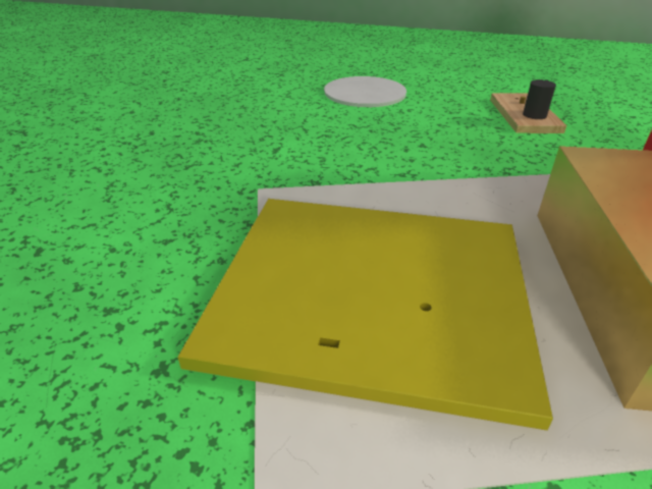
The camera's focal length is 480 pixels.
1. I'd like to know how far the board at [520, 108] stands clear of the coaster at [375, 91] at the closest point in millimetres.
About 94 millimetres
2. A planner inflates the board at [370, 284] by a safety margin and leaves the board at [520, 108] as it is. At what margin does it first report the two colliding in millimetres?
About 185 millimetres
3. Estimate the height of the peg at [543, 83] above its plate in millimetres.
About 32 millimetres
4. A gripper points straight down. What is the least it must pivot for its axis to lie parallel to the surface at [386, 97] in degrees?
About 88 degrees
